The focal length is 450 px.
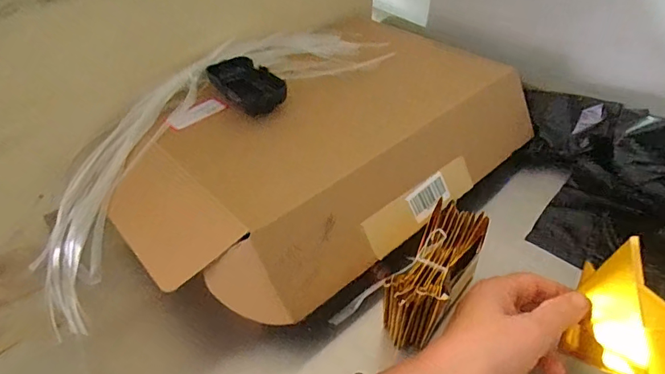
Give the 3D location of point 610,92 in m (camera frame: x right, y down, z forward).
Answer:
(0.324, -0.110, 0.525)

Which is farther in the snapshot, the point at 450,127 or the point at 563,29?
the point at 563,29

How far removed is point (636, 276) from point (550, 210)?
0.524ft

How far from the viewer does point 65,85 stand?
0.472 meters

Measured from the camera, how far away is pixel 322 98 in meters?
0.462

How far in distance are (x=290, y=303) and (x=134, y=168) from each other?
0.211m

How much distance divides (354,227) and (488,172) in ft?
0.570

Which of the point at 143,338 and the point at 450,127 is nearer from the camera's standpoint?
the point at 450,127

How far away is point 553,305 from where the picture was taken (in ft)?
1.026

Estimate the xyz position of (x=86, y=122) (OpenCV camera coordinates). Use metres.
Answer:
(-0.281, -0.074, 0.515)

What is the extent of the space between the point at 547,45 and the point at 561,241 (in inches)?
10.79

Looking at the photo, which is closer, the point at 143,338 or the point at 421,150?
the point at 421,150

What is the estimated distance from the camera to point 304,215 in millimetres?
362

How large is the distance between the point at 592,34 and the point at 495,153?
200 millimetres

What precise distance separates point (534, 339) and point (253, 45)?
1.381ft

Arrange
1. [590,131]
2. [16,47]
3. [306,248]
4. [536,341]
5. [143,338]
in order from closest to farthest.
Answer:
[536,341], [306,248], [16,47], [590,131], [143,338]

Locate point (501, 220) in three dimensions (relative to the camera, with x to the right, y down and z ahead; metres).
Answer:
(0.177, 0.035, 0.470)

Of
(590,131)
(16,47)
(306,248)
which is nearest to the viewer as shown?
(306,248)

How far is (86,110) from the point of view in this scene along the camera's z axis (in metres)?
0.509

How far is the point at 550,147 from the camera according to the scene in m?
0.506

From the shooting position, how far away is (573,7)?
532 mm

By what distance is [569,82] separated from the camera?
1.846 feet

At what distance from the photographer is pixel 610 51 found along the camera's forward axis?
20.18 inches
